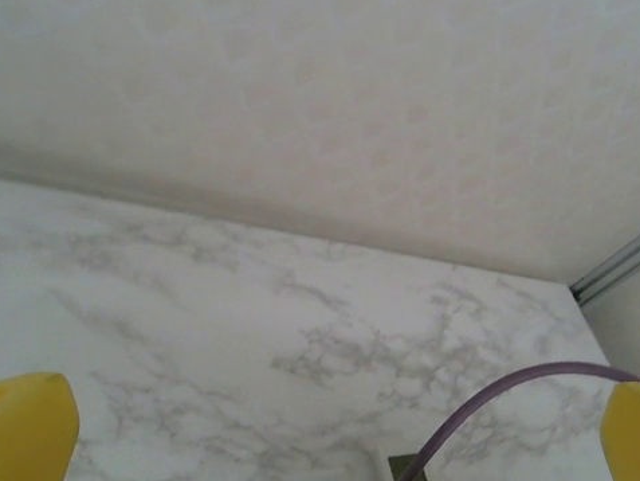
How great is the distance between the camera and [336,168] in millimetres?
569

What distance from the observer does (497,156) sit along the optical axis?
0.595m

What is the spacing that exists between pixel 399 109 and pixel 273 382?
28.7 cm

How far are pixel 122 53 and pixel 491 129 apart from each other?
1.213ft

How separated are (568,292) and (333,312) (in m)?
0.473

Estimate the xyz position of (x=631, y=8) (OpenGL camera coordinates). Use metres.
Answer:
(0.282, 0.209, -0.463)

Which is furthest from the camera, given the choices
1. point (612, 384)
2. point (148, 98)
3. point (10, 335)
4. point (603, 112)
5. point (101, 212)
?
point (612, 384)

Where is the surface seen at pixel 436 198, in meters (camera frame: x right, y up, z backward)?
(0.143, 0.052, -0.639)

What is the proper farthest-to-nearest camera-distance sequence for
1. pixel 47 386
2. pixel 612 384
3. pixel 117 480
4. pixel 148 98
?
pixel 612 384
pixel 148 98
pixel 117 480
pixel 47 386

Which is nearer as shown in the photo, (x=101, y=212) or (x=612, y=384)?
(x=101, y=212)

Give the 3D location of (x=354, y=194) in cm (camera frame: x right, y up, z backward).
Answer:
(4.1, 5.4, -60.9)

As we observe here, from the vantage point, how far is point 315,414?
0.480 m

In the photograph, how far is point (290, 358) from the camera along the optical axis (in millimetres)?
505

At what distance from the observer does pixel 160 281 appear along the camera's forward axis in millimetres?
491

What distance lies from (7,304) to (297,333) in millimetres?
253

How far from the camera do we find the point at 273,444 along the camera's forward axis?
0.443 metres

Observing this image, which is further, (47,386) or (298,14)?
(298,14)

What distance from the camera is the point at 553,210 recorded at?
703 millimetres

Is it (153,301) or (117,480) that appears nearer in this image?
(117,480)

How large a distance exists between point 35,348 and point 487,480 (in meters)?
0.436

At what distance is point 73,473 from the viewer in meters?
0.362

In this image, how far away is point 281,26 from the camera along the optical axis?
16.81 inches

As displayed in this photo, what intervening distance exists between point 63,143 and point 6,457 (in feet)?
1.533
